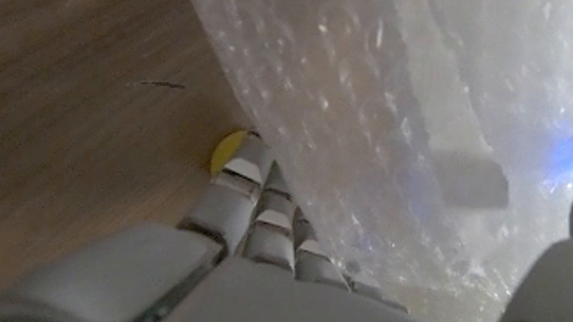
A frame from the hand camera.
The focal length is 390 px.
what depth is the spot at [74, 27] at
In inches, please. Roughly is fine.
8 inches

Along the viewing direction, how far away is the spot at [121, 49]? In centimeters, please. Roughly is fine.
23 centimeters

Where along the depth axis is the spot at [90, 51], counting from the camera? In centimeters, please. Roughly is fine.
22 centimeters

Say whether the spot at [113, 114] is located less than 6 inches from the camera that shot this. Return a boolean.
false

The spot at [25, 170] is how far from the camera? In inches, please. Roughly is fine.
9 inches

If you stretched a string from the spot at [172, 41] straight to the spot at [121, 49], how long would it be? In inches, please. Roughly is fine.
1 inch

